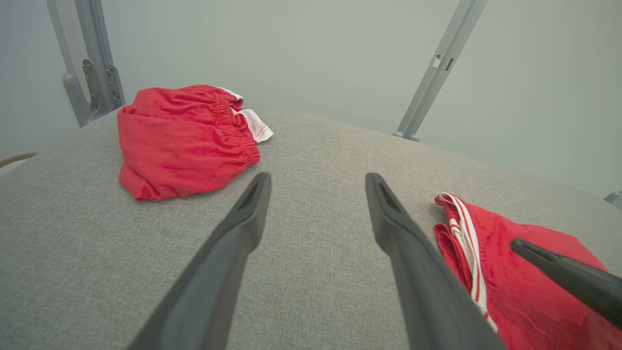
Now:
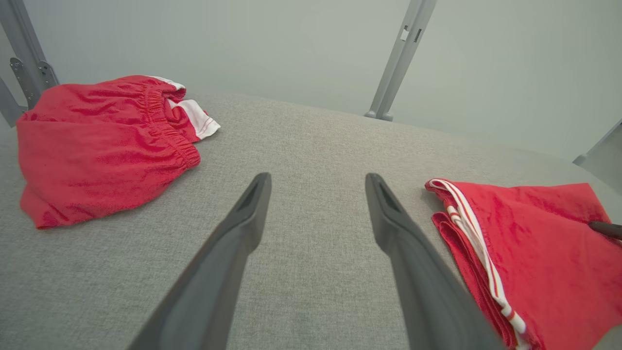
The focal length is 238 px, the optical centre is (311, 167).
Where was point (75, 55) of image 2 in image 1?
[139, 62]
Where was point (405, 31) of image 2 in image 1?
[437, 60]
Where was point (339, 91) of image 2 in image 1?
[369, 111]
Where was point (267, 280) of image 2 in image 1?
[314, 261]
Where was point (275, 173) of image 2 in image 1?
[318, 176]
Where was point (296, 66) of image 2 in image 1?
[331, 85]
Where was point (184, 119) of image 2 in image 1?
[244, 125]
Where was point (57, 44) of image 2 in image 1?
[124, 51]
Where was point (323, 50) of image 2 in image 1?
[358, 73]
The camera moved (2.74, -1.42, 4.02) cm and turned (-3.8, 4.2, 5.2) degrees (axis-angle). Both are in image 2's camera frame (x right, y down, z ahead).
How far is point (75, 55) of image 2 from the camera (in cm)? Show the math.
Same point in image 1: (139, 62)
Lens distortion: too large to triangulate
Estimated depth ≈ 57.1 cm
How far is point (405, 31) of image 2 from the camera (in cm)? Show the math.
Same point in image 1: (437, 60)
Lens distortion: small
Without the rotation = (437, 60) rotated by (3.8, -4.2, -5.2) degrees = (409, 34)
Parallax in x = 409 - 405 = 4 px, too small to triangulate
Estimated depth ≈ 62.6 cm
